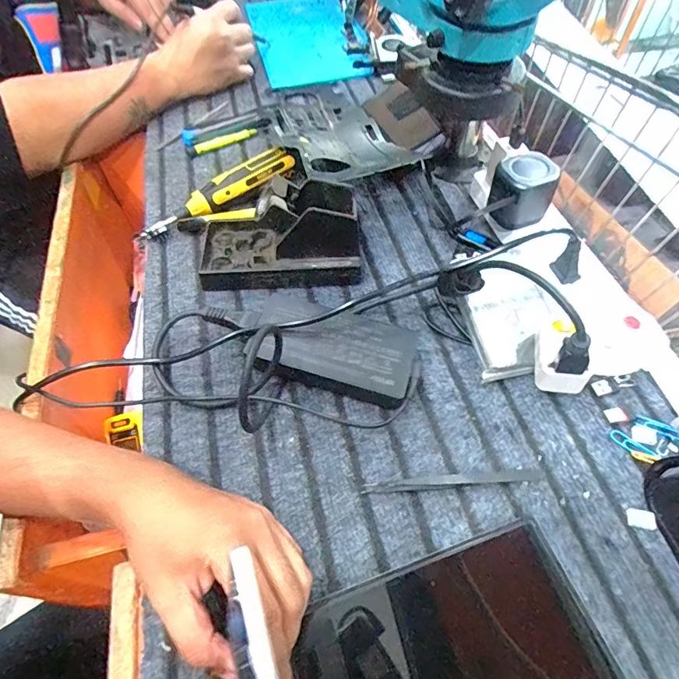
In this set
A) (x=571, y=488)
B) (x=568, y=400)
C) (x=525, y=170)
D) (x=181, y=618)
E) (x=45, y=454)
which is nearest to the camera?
(x=181, y=618)

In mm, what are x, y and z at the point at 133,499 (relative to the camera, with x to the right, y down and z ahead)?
(-128, 99, 274)

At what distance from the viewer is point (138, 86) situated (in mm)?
572

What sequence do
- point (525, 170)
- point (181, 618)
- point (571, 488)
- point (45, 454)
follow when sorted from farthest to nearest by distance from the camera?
point (525, 170)
point (571, 488)
point (45, 454)
point (181, 618)

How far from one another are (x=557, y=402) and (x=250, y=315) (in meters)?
0.273

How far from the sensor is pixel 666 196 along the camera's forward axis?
0.414 meters

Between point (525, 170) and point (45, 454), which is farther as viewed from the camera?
point (525, 170)

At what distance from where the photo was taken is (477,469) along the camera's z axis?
336mm

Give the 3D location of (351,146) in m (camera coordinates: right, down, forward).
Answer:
(0.015, -0.239, 0.545)

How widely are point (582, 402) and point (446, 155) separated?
330mm

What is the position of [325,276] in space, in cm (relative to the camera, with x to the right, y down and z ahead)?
(-1.4, -6.3, 44.3)

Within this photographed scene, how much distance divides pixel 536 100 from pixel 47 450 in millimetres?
651

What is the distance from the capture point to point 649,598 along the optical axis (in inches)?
11.36

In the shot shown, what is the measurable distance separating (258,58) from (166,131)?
0.207 m

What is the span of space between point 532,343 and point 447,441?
0.118 m

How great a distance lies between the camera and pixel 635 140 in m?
0.430

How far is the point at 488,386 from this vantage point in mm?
375

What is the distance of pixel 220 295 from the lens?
1.462 ft

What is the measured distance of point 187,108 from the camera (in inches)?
25.62

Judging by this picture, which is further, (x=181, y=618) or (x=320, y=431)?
(x=320, y=431)

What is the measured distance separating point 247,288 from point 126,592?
0.274 meters

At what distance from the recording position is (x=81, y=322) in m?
0.499
